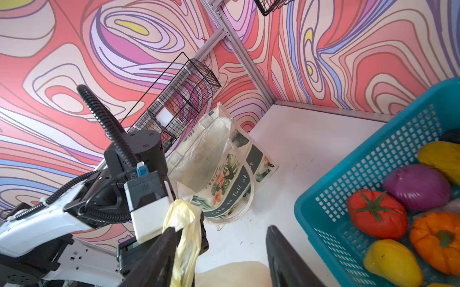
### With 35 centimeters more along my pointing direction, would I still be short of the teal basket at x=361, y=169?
Nope

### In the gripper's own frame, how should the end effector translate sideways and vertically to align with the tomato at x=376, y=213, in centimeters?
To center the tomato at x=376, y=213 on the tool axis, the gripper moves 25.7 centimeters to the right and 12.8 centimeters down.

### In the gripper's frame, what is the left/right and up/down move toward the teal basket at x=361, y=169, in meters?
Move the gripper 0.271 meters to the right and 0.093 meters down.

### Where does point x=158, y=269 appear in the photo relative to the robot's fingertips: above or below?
Point x=158, y=269 appears below the robot's fingertips in the photo.

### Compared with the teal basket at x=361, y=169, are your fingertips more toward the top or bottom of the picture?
The fingertips are closer to the bottom edge than the teal basket at x=361, y=169.

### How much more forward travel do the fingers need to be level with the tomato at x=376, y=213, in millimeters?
It's 122 millimeters.

